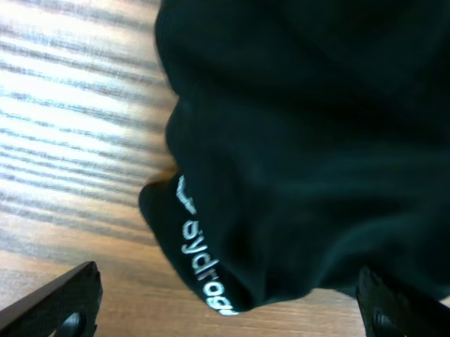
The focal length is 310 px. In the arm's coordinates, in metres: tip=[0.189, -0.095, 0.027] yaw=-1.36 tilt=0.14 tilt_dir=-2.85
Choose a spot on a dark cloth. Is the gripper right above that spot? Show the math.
Dark cloth: at (348, 131)
Going straight down, the gripper lands at: (228, 243)
Offset right in the image ≈ 0.040 m
Offset up in the image ≈ 0.037 m
Image right, in the arm's axes = (cos(yaw), sin(yaw)) = (cos(-1.36), sin(-1.36)) = (0.209, -0.978)
Image up, in the arm's axes = (-sin(yaw), cos(yaw)) = (0.978, 0.209)
Move = offset right × image right + offset up × image up = 0.040 × (0.209, -0.978) + 0.037 × (0.978, 0.209) = (0.045, -0.031) m
Target = tip + move = (0.189, -0.095) + (0.045, -0.031) = (0.234, -0.126) m
Distance to move = √(0.045² + (-0.031)²) = 0.055 m
Lined up (within 0.02 m)? 0.055 ≥ 0.02, so no
